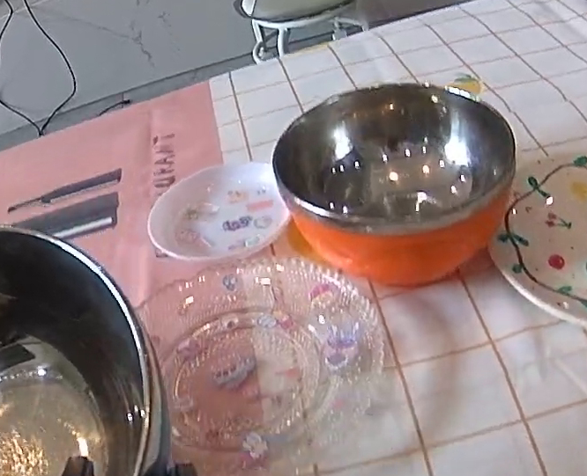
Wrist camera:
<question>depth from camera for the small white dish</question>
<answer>Close to 43.1 cm.</answer>
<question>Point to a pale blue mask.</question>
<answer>I'd need a view that shows the pale blue mask, and this one doesn't.</answer>
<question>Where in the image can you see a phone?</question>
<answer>I don't see any phone in this image.</answer>
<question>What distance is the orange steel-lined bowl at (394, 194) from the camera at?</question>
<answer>Estimated at 35.9 cm.</answer>
